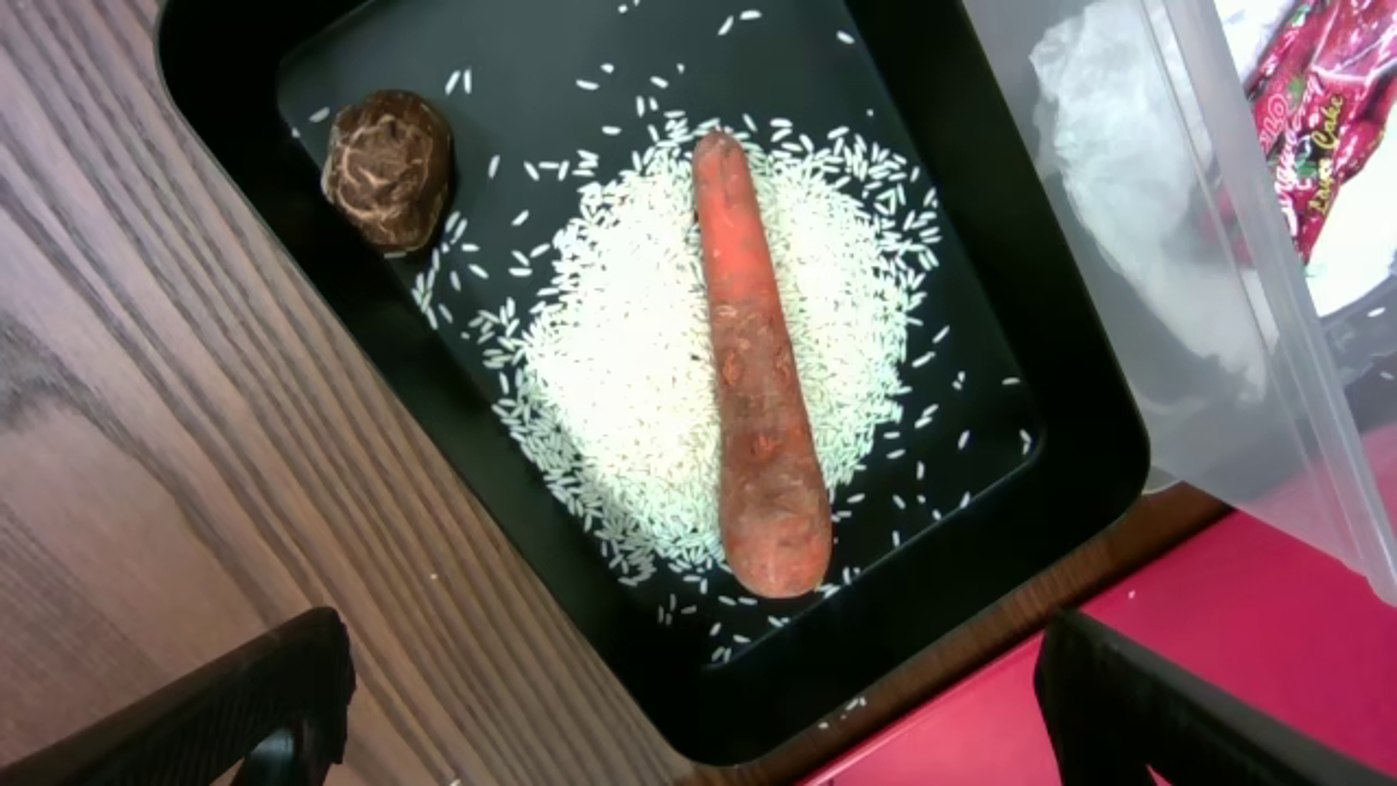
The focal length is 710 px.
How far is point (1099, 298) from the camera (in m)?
0.229
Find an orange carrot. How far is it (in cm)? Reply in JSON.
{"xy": [773, 498], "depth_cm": 21.8}
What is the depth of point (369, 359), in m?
0.185
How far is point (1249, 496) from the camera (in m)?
0.214
